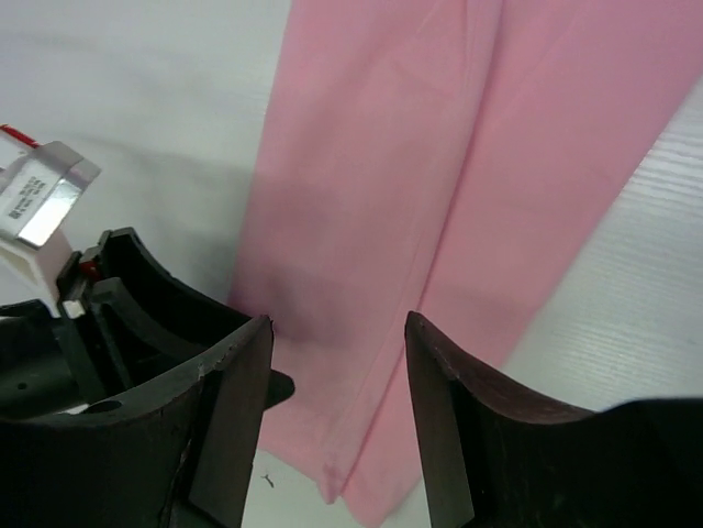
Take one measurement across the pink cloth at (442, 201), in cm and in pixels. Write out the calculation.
True size ≈ 20.5 cm
Edge pixels: (274, 87), (557, 280)
Size in the image = √((557 - 274)² + (280 - 87)²) = 343 px
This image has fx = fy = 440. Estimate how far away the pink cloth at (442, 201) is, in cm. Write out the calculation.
Distance = focal length × true size / size in the image = 440 × 20.5 / 343 = 26.3 cm
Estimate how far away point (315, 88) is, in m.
0.264
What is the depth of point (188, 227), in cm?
32.9
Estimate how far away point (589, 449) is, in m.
0.039
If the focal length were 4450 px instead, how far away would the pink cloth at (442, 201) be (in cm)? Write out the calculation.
Distance = focal length × true size / size in the image = 4450 × 20.5 / 343 = 266.0 cm
